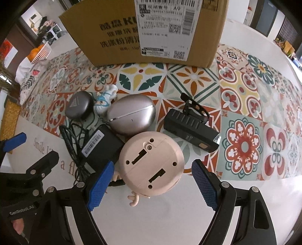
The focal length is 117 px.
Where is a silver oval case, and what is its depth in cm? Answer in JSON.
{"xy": [132, 117], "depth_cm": 13.5}
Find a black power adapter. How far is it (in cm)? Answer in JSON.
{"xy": [102, 145], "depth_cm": 13.2}
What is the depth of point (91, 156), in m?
0.127
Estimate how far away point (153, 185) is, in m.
0.107
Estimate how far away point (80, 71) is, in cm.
22.0
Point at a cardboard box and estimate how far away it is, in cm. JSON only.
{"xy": [151, 32], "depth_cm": 11.8}
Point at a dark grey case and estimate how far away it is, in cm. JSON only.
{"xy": [79, 107], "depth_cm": 15.6}
